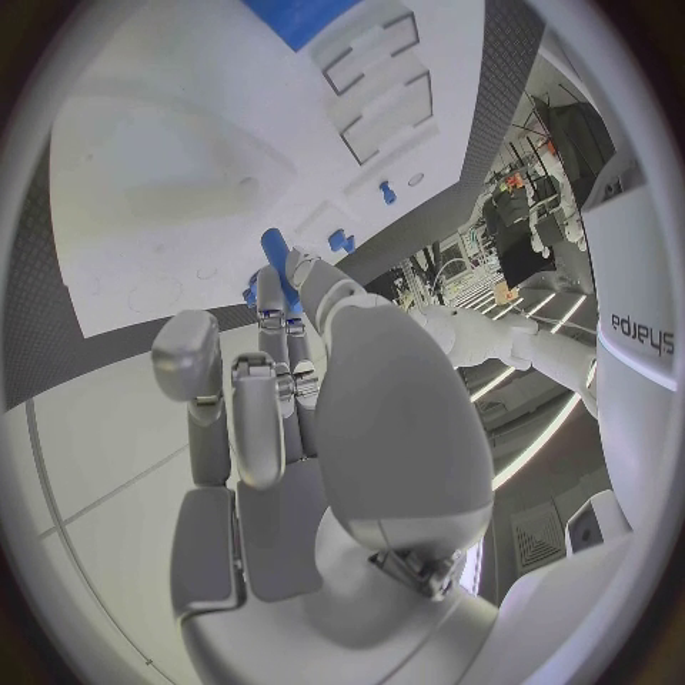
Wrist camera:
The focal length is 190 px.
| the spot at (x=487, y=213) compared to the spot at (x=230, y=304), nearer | the spot at (x=230, y=304) |
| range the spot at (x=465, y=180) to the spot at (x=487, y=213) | 1800 mm |
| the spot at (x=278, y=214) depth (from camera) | 163 mm |
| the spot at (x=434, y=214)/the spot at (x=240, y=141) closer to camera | the spot at (x=240, y=141) |
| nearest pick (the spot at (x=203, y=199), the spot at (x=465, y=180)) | the spot at (x=203, y=199) |
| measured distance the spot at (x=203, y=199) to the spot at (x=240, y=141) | 42 mm |
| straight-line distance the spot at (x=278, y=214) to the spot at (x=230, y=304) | 181 mm |
